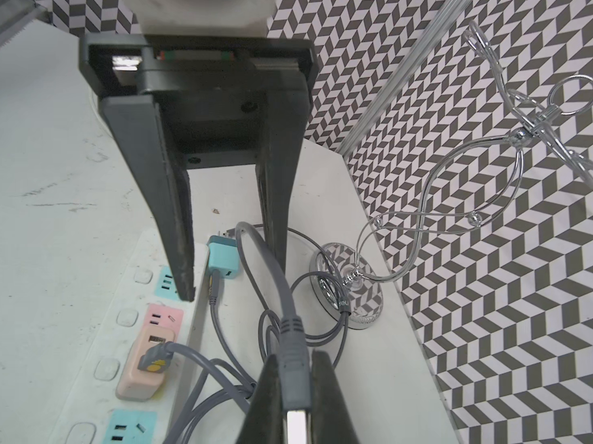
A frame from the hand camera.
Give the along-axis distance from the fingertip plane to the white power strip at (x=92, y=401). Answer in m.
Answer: Still 0.065 meters.
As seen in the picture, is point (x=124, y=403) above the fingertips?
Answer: No.
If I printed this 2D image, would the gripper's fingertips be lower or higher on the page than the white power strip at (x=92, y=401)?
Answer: In the 2D image, the gripper's fingertips appear higher than the white power strip at (x=92, y=401).
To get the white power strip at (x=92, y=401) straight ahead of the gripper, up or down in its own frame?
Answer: It's down in the gripper's frame.
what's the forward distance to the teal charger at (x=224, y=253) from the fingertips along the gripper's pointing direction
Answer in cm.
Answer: Estimated 24.2 centimeters.
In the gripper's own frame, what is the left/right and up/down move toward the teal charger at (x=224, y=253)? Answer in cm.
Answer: Shift 7.4 centimeters to the left and 12.5 centimeters down.
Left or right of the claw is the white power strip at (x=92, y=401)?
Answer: Left, no doubt.
